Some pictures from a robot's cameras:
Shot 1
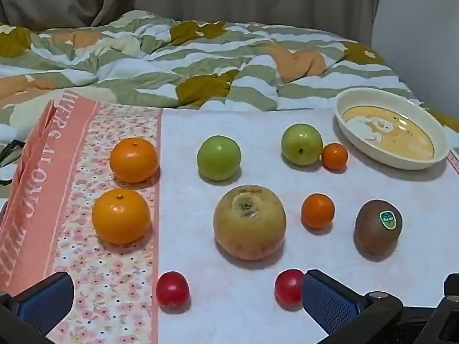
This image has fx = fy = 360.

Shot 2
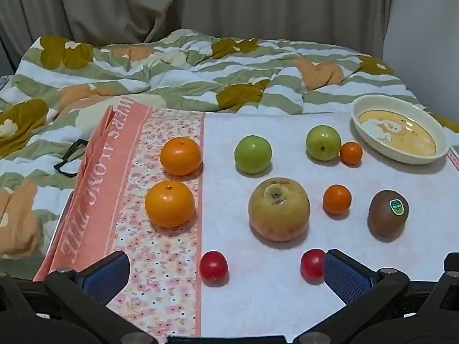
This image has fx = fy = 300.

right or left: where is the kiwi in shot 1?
right
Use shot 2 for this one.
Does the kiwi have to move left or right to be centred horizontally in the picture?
left
